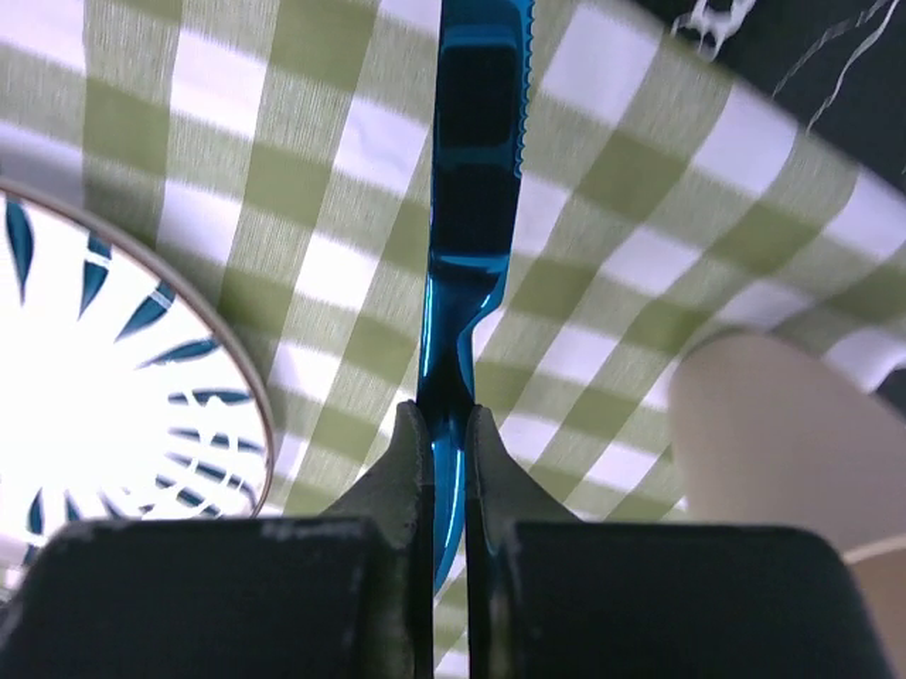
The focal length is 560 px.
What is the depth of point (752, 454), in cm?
17.0
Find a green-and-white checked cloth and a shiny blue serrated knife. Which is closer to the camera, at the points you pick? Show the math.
Green-and-white checked cloth: at (249, 135), depth ~ 17.2 cm
Shiny blue serrated knife: at (486, 34), depth ~ 11.3 cm
Compare the depths: 11.3 < 17.2
Closer: shiny blue serrated knife
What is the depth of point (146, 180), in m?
0.181
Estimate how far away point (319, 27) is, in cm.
15.5
